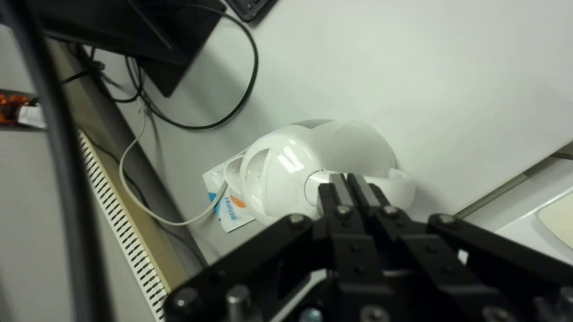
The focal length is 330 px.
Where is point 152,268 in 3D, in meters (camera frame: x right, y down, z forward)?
(-0.250, 0.198, 0.612)

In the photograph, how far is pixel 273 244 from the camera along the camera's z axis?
0.346ft

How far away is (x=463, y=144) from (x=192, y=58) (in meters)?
0.573

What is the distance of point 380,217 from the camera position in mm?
127

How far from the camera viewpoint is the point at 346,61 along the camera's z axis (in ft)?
1.852

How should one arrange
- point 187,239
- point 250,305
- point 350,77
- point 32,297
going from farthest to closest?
point 32,297 > point 187,239 > point 350,77 > point 250,305

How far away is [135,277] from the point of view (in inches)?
24.93

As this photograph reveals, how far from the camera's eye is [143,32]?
0.560m

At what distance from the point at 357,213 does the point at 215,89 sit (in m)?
0.640

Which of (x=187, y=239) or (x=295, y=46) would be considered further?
(x=187, y=239)

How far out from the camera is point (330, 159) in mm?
353

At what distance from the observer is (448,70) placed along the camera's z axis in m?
0.485

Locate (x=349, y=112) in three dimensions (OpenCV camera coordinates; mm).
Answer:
(108, -86, 565)

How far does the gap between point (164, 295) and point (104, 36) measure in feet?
1.467

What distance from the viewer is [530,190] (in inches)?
15.44

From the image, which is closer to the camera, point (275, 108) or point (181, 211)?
point (275, 108)

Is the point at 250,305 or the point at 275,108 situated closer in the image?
the point at 250,305

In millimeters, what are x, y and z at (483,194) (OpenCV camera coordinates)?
(282, 47, 472)

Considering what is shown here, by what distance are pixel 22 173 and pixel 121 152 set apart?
29.0 cm

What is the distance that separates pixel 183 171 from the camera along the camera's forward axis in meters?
0.776

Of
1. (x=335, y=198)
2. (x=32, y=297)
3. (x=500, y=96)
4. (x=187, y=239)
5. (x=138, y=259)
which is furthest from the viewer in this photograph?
(x=32, y=297)

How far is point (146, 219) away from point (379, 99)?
520 mm

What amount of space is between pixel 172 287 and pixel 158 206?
0.221 metres
